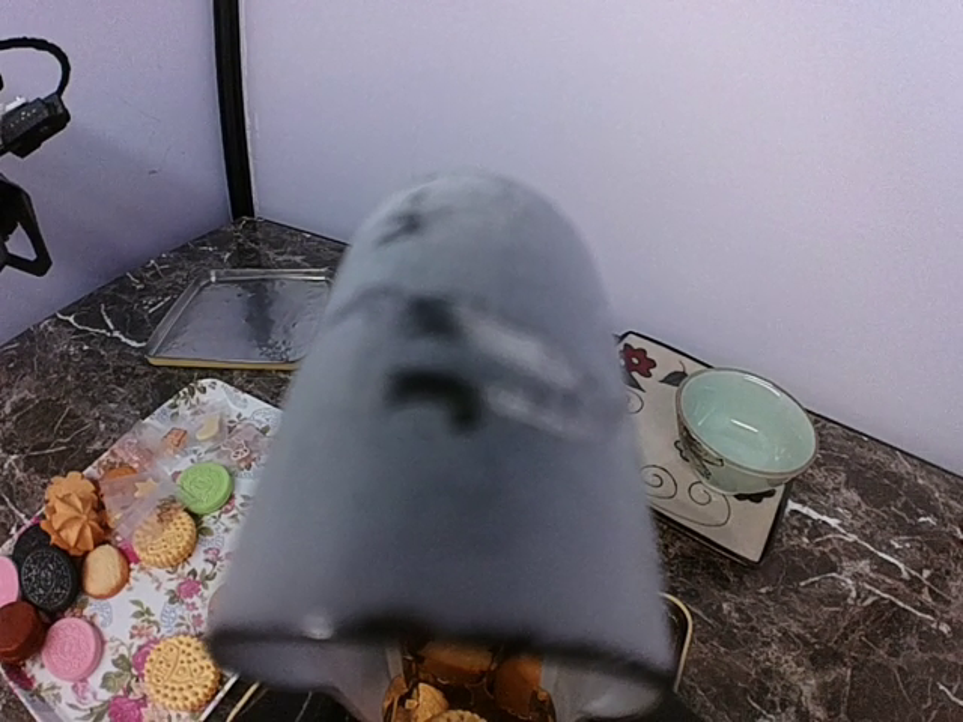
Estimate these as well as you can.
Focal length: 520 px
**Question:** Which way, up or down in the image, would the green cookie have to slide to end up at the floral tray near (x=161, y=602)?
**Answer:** Down.

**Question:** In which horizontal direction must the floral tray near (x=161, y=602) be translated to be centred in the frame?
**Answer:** Right.

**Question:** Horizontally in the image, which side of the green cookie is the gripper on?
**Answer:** Right.

